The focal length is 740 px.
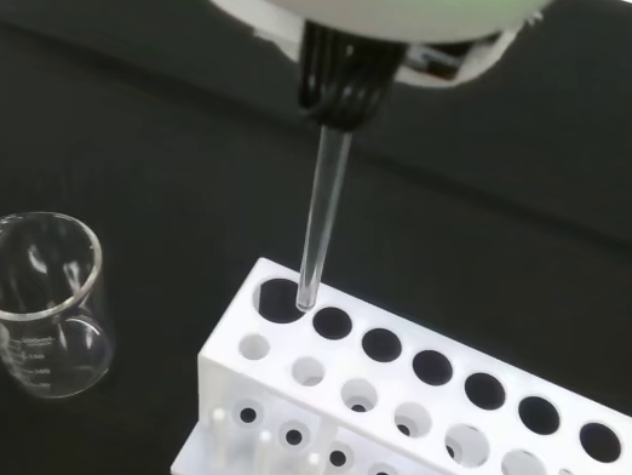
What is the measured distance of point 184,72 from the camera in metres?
0.626

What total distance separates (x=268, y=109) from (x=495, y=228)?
0.208 metres

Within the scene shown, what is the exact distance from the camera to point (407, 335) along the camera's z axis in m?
0.394

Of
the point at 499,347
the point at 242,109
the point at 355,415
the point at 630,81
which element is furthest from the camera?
the point at 630,81

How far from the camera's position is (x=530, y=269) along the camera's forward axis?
540 mm

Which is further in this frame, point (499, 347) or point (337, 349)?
point (499, 347)

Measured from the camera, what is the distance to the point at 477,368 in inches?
15.21

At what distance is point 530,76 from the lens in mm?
674

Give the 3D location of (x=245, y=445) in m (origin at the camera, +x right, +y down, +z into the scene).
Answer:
(-0.041, 0.120, 0.433)

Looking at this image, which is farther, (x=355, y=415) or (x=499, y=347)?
(x=499, y=347)

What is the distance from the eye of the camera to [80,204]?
0.530 m

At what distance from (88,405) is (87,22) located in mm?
361

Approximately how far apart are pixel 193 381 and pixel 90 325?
0.081 meters

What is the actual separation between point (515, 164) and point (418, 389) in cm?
28.8

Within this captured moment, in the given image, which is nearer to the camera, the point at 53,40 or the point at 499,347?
the point at 499,347

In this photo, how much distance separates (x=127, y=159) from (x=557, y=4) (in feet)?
1.531

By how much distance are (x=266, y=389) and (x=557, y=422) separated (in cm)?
14.7

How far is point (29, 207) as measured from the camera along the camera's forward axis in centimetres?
52.3

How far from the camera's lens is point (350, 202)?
1.834ft

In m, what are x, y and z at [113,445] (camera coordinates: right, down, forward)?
(-0.116, 0.119, 0.430)

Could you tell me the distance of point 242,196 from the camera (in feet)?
1.807

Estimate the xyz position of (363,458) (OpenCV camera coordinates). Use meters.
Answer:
(0.028, 0.129, 0.437)

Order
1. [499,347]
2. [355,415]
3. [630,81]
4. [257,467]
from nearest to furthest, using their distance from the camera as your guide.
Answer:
[355,415]
[257,467]
[499,347]
[630,81]
